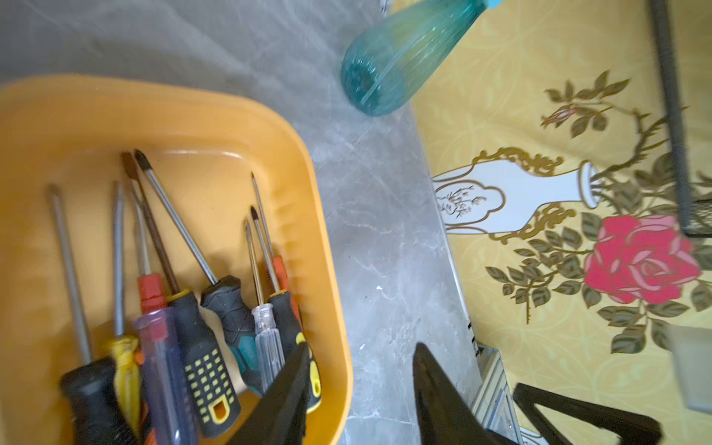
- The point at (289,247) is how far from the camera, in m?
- Looks like 0.230 m.
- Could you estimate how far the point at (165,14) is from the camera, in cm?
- About 19.9 cm from the camera.
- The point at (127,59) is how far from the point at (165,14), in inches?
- ~2.0 in
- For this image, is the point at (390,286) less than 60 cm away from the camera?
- yes
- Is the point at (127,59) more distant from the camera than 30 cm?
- no
